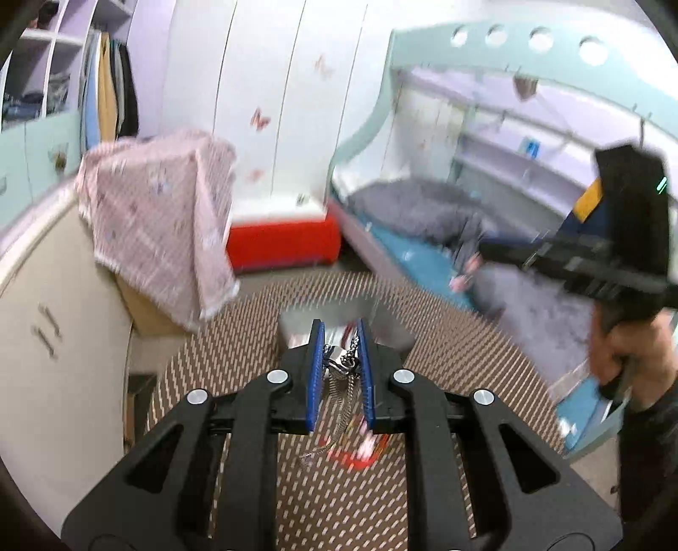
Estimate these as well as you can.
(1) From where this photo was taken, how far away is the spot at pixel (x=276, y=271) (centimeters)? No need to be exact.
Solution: Close to 158 centimeters.
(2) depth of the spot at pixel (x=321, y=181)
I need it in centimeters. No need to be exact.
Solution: Approximately 171 centimeters.
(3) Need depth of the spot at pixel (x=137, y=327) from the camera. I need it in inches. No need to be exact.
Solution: That's 36 inches.
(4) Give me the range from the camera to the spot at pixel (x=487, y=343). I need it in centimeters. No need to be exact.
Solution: Estimated at 38 centimeters.
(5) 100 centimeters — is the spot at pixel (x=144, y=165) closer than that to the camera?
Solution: Yes
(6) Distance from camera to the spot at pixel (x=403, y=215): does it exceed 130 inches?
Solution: No
